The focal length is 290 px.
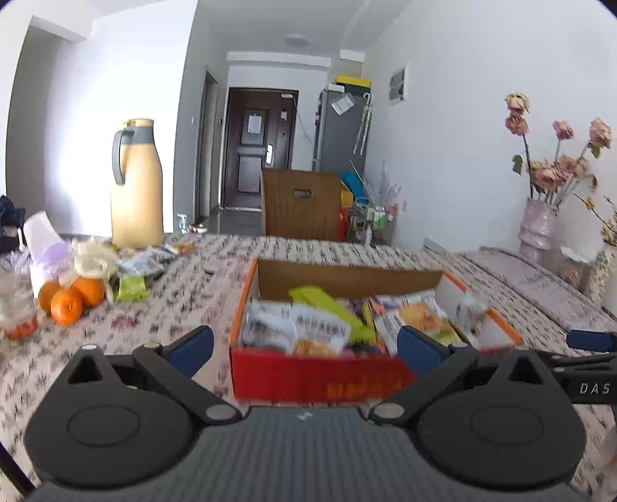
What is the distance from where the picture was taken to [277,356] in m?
0.23

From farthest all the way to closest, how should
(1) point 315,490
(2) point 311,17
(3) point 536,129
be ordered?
1. (2) point 311,17
2. (3) point 536,129
3. (1) point 315,490

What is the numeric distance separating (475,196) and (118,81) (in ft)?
10.60

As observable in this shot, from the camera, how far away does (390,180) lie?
2344mm

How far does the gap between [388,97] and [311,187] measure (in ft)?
5.72

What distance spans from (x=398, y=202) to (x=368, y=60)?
7.134 ft

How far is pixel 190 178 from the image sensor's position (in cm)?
310.5

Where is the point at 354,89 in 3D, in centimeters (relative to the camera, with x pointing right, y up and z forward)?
(55.8, 191.0, 285.8)

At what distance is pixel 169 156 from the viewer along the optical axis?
2.44 metres

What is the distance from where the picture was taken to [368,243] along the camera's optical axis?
225.7 centimetres

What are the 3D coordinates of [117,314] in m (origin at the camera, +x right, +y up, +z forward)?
(-0.275, -0.084, 0.351)

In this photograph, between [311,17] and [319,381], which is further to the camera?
[311,17]

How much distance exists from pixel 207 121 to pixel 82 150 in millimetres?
1852

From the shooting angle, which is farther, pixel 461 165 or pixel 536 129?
pixel 461 165

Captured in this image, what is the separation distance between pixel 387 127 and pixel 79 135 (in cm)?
320.5

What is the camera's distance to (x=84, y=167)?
231.0cm

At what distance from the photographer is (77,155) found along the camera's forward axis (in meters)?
2.25

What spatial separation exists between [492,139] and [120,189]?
1433 millimetres

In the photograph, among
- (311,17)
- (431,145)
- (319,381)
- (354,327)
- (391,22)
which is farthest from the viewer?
(311,17)

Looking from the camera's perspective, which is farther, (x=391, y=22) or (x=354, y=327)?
(x=391, y=22)

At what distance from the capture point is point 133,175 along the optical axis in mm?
543

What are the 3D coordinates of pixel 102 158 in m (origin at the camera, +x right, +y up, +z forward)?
(-2.104, 1.019, 2.316)

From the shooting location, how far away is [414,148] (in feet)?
6.22
